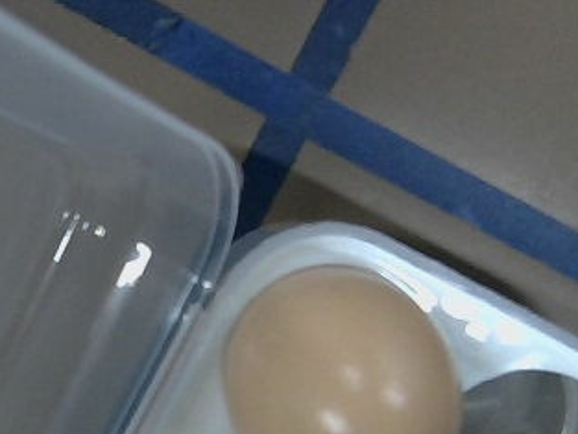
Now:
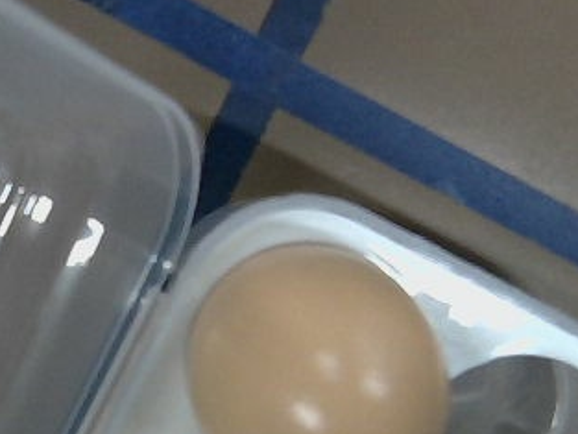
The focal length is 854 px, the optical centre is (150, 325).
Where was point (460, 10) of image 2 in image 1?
[477, 51]
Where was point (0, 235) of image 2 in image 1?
[57, 257]
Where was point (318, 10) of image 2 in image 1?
[345, 51]
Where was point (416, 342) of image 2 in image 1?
[432, 358]
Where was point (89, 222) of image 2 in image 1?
[138, 246]
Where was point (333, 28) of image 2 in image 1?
[359, 67]
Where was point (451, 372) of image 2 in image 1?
[465, 384]
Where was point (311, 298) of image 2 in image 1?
[337, 317]
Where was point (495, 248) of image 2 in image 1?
[509, 270]
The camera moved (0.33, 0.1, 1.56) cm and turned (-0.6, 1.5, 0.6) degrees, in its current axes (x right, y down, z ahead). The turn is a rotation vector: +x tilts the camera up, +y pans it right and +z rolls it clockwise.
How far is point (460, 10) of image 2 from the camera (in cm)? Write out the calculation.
Same point in image 1: (477, 51)
Lens distortion: small
Without the rotation = (477, 51) rotated by (0.6, -1.5, -0.6) degrees = (450, 41)
Disparity in y = 41 - 10 = 31 px
Pixels from centre = 41 - 325 = -284 px
Depth = (focal length * move down - pixels from centre * move ahead) / disparity = (854 * 0.1 - (-284) * 1.56) / 31 = (85.4 - (-443.04)) / 31 = 528.44 / 31 = 17.0 cm
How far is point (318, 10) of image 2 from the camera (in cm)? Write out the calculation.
Same point in image 1: (345, 51)
Lens distortion: small
Without the rotation = (345, 51) rotated by (0.6, -1.5, -0.6) degrees = (319, 41)
Disparity in y = 41 - 10 = 31 px
Pixels from centre = 41 - 325 = -284 px
Depth = (focal length * move down - pixels from centre * move ahead) / disparity = (854 * 0.1 - (-284) * 1.56) / 31 = (85.4 - (-443.04)) / 31 = 528.44 / 31 = 17.0 cm
